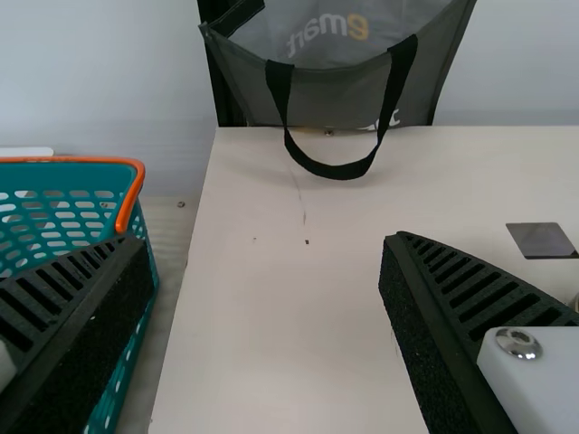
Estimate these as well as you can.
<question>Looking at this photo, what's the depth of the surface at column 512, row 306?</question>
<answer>0.080 m.</answer>
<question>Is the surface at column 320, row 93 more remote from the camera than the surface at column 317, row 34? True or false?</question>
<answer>False.</answer>
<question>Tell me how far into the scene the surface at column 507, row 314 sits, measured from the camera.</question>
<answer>0.080 m.</answer>
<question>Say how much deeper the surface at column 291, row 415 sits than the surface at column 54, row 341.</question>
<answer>0.200 m.</answer>
